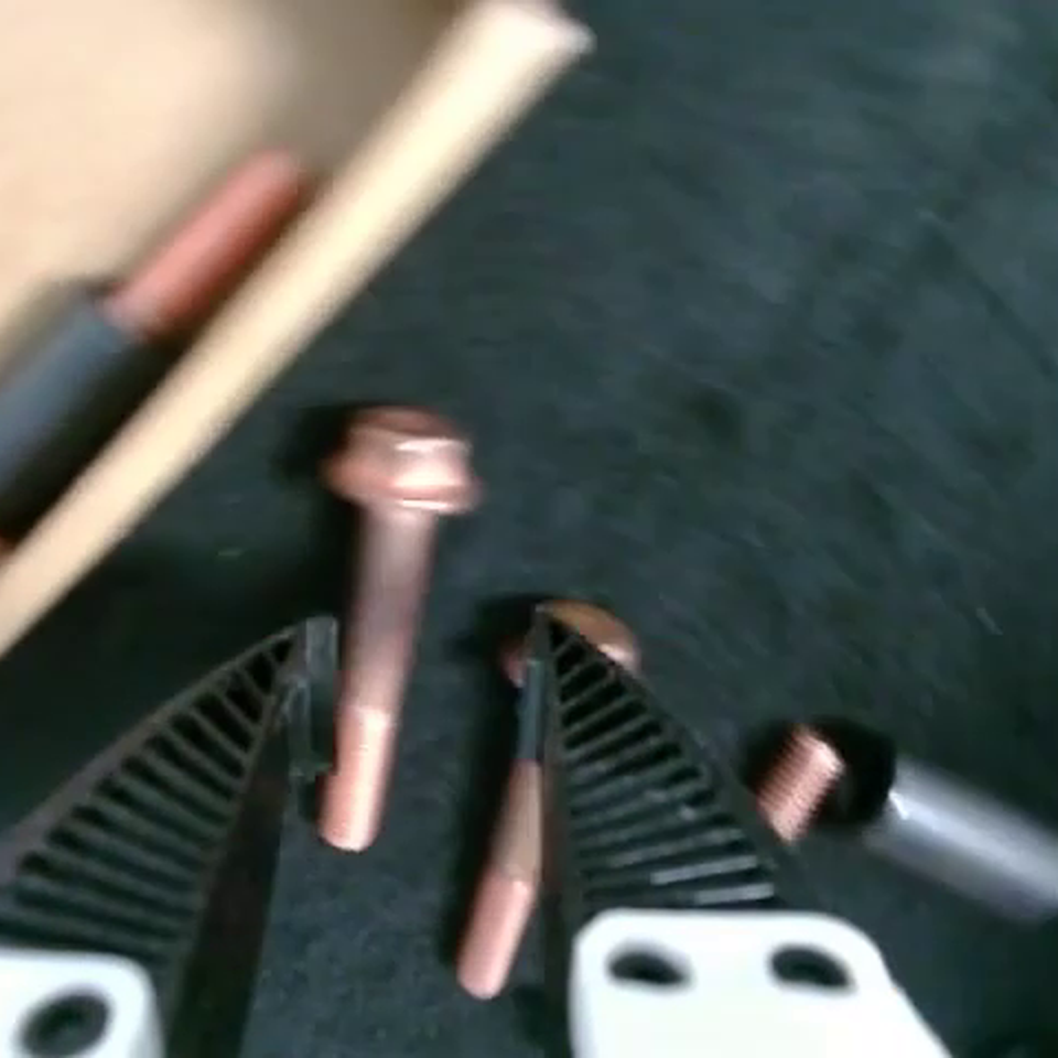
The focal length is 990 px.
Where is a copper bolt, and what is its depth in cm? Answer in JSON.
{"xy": [799, 783], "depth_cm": 16.3}
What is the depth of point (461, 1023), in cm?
18.8
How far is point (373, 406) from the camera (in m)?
0.15
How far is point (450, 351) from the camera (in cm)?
14.4
